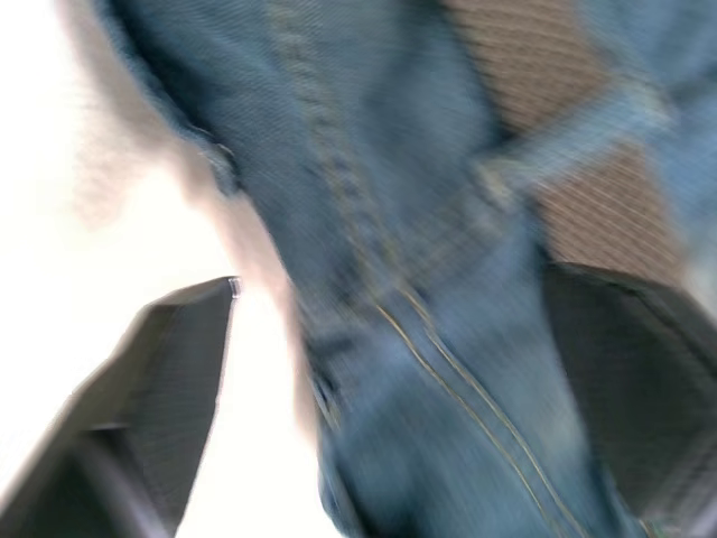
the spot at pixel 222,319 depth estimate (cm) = 9.8
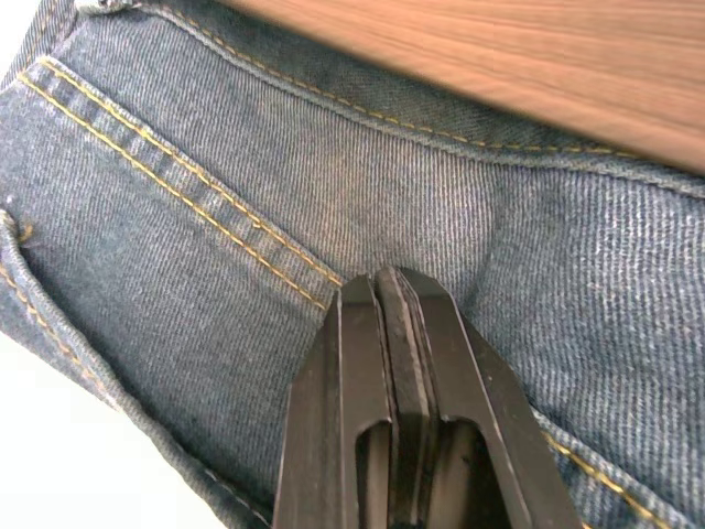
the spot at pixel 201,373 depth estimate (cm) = 9.5
